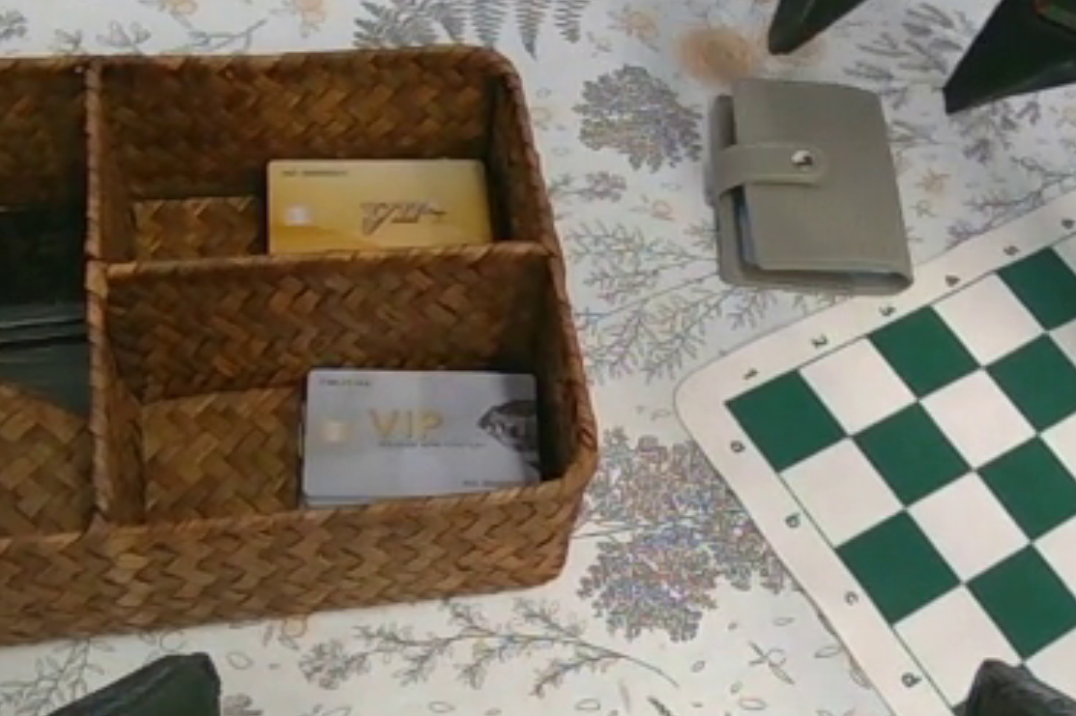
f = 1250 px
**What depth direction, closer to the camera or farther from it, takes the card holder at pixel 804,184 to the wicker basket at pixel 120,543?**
Closer.

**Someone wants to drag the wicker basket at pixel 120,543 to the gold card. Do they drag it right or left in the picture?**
Right.

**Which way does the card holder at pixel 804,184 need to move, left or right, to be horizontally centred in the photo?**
Left.

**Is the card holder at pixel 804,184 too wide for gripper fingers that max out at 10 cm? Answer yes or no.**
No.

